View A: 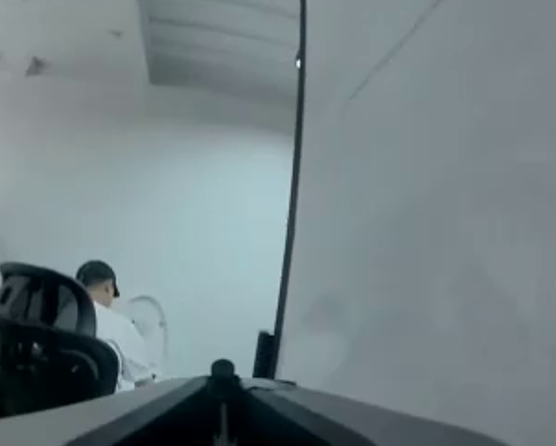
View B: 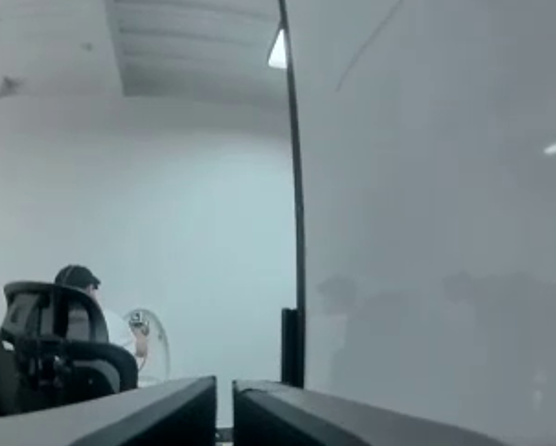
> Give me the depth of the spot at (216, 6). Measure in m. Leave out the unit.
1.69
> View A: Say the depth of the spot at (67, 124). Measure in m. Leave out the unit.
1.99
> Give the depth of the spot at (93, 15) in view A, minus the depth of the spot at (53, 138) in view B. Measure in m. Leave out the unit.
-0.31
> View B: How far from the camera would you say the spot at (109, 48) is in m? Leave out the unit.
1.73
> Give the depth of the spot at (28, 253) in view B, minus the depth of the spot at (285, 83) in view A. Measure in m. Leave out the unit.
-0.85
